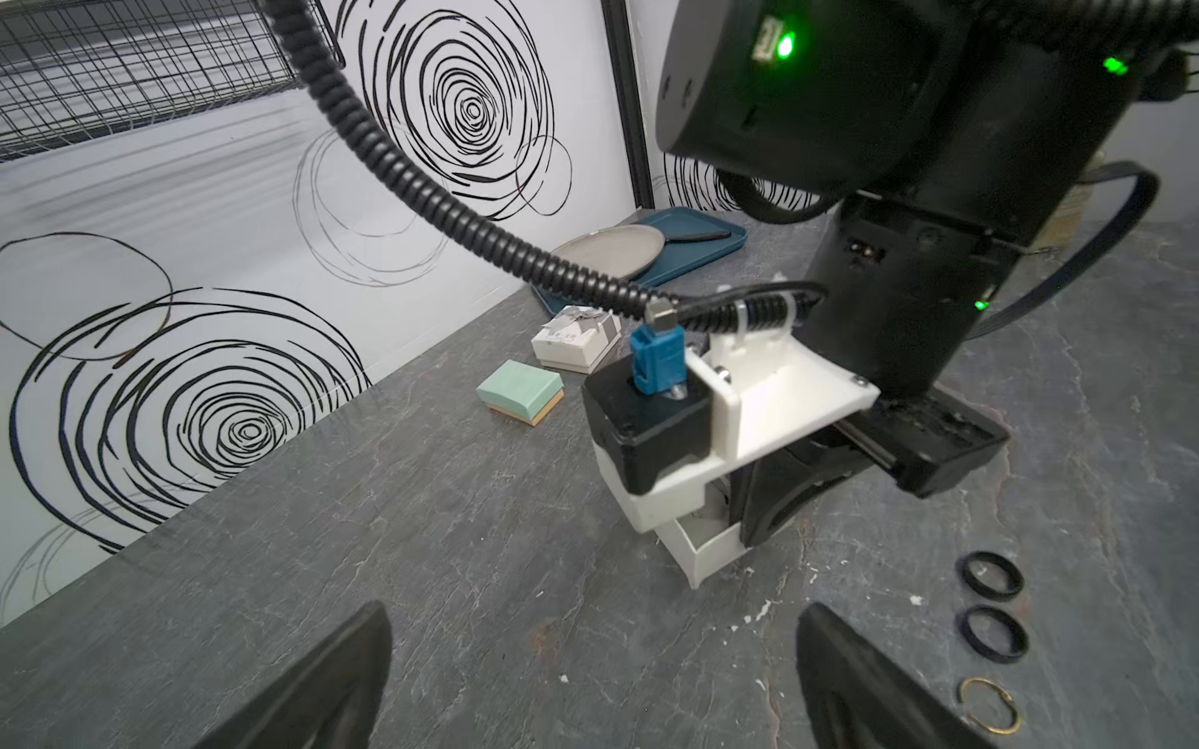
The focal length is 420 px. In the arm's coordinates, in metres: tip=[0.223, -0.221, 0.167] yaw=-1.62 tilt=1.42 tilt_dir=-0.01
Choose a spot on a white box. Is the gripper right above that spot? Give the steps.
White box: pixel (576, 339)
Going straight down, the gripper lands: below the image
Offset right in the image ≈ -0.054 m
Offset up in the image ≈ 0.340 m
Image right, in the arm's axes = (cos(yaw), sin(yaw)) = (cos(-1.62), sin(-1.62)) = (-0.049, -0.999)
Image up, in the arm's axes = (-sin(yaw), cos(yaw)) = (0.999, -0.049)
Move = offset right × image right + offset up × image up = -0.054 × (-0.049, -0.999) + 0.340 × (0.999, -0.049) = (0.342, 0.037) m
Goal = tip + move = (0.223, -0.221) + (0.342, 0.037) = (0.565, -0.184) m
Distance to move = √(0.342² + 0.037²) = 0.344 m
Lined up (within 0.02 m)? 0.344 ≥ 0.02, so no
